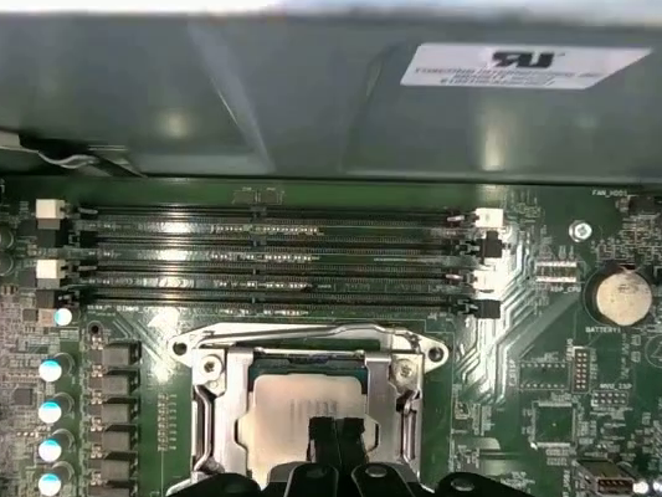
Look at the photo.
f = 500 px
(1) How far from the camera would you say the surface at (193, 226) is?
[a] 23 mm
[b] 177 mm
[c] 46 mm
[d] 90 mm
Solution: b
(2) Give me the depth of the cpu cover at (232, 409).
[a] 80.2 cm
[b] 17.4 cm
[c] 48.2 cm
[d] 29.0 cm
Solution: b
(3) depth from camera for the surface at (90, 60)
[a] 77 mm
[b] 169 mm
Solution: a
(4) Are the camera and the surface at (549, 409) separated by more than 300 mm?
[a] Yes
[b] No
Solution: b
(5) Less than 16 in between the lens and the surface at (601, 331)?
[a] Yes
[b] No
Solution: a
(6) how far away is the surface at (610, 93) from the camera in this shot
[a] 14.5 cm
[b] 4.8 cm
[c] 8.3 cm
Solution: c
